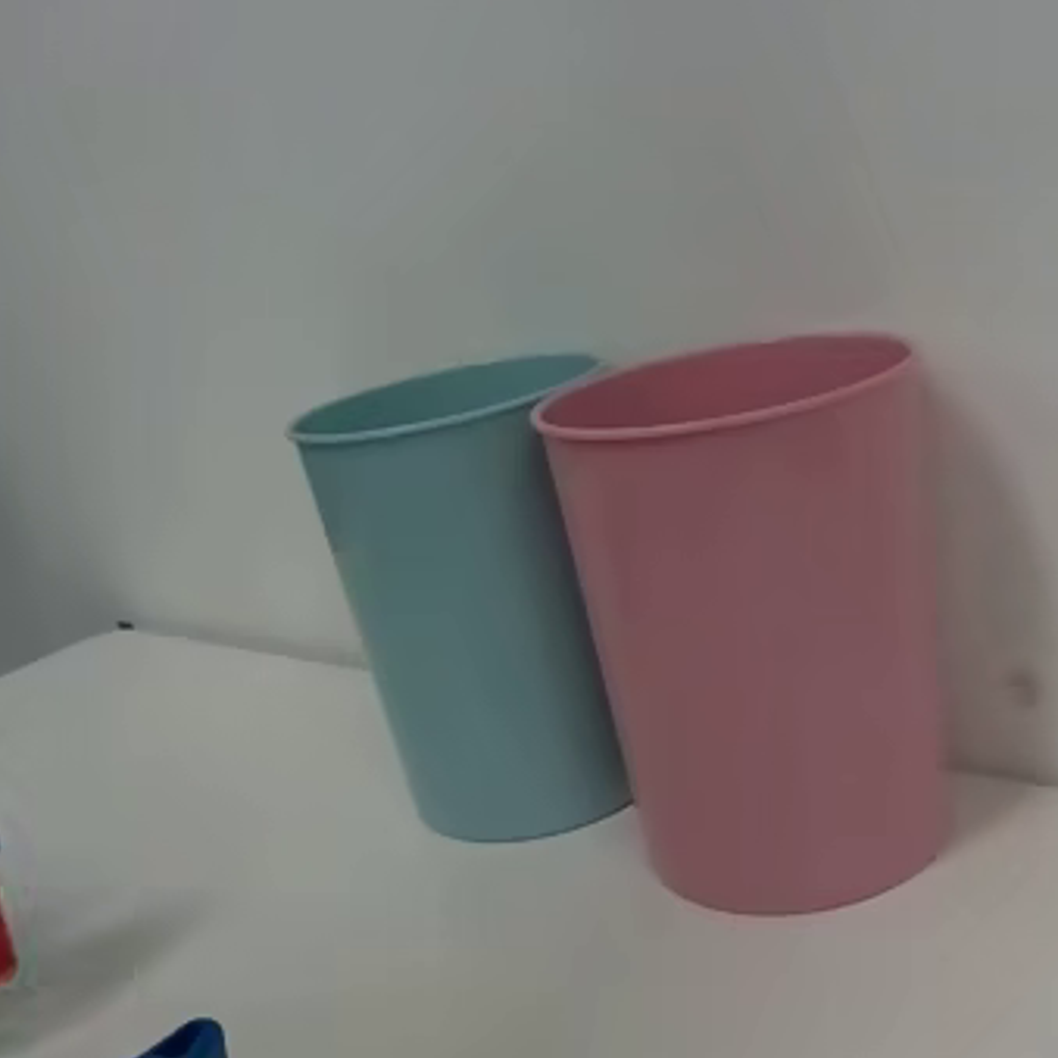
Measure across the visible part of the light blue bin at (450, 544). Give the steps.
Real size ≈ 26.2 cm
Opposite edges: (442, 372), (476, 836)
Apparent size = √((476 - 442)² + (836 - 372)²) = 465 px
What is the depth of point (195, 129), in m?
0.774
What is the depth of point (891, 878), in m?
0.547
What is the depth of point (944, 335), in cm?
53.8
